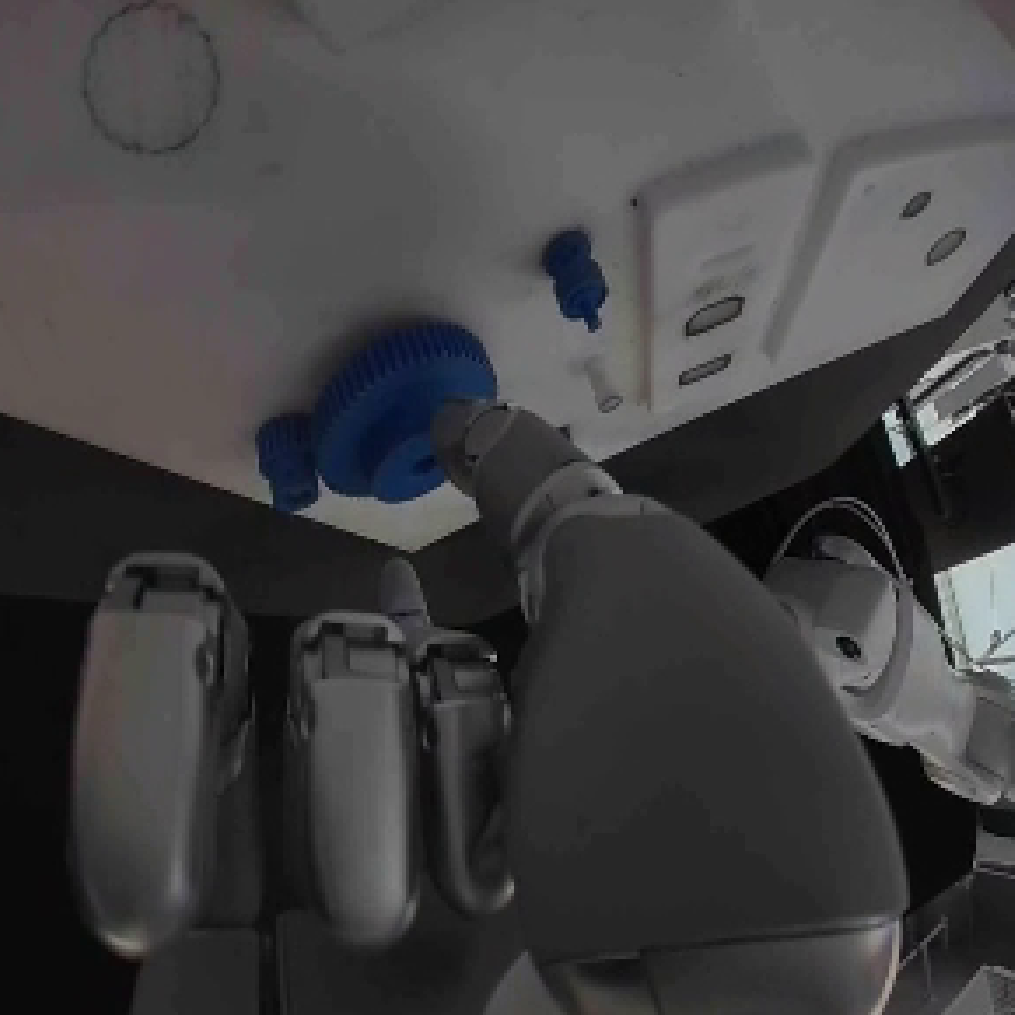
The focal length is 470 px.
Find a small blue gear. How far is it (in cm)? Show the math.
Position in the image: (372, 421)
Edge pixels: (344, 496), (452, 328)
Span in pixels = √((452 − 344)² + (496 − 328)²) = 200 px
Real span ≈ 5.6 cm
Depth = focal length × real span / span in pixels = 470 × 5.6 / 200 = 13.2 cm
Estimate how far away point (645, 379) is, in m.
0.190
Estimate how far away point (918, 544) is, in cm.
111.4
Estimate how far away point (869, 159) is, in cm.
9.3
